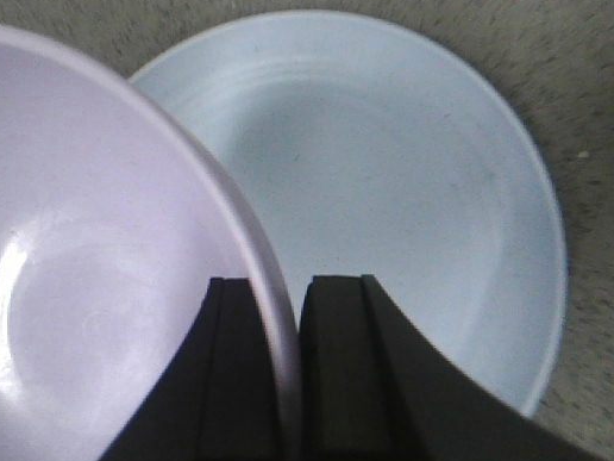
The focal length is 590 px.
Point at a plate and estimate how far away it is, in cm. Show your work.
Position in the image: (380, 161)
Endpoints: (265, 15), (537, 401)
Size in pixels = √((537 − 265)² + (401 − 15)²) = 472 px
Real size ≈ 20.1 cm
Distance = focal length × real size ÷ size in pixels = 590 × 20.1 ÷ 472 = 25.1 cm
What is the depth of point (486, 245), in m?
0.250
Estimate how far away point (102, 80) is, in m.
0.115
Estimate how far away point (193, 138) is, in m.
0.113
